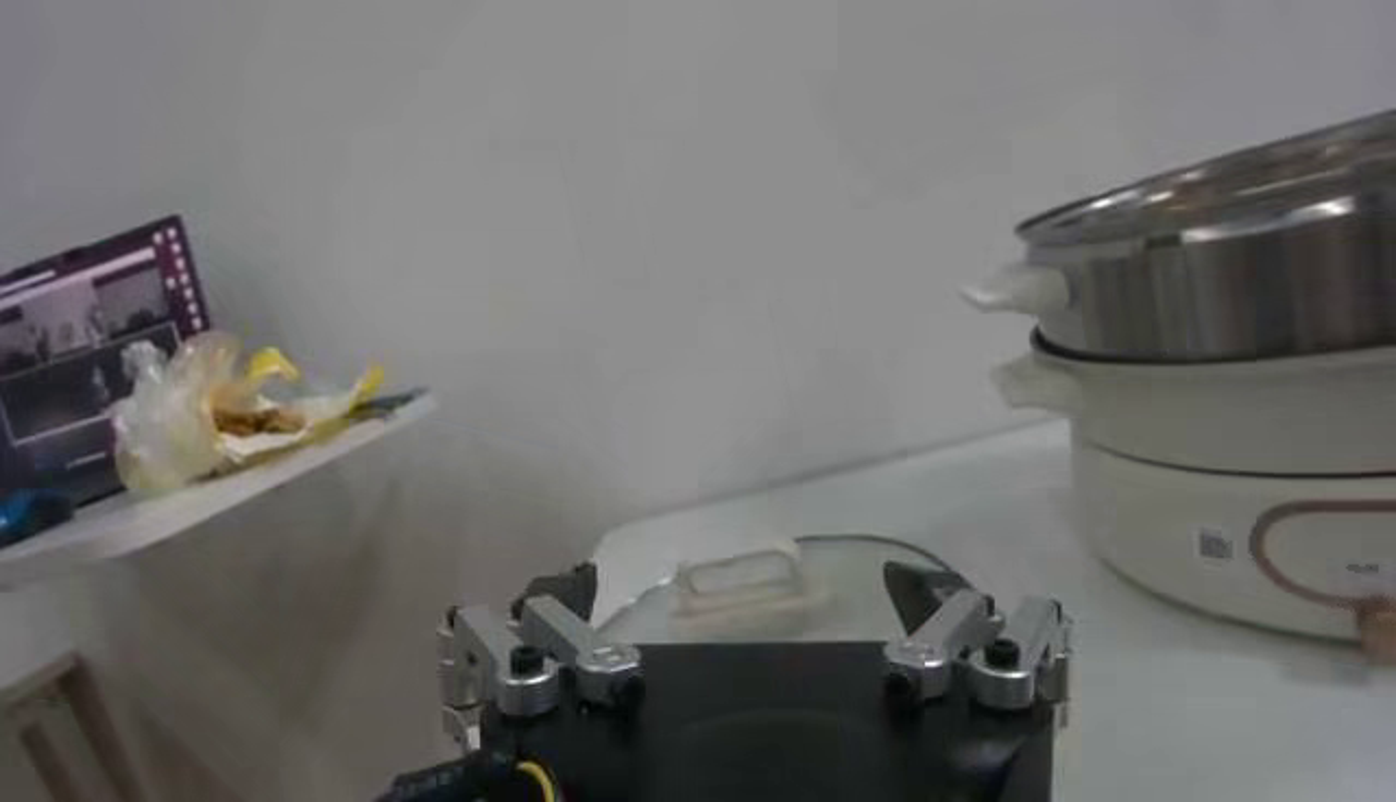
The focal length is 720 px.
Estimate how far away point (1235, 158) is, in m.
0.52
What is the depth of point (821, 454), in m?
0.79
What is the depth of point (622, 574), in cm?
68.6
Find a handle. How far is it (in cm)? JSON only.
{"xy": [1030, 288], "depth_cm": 40.2}
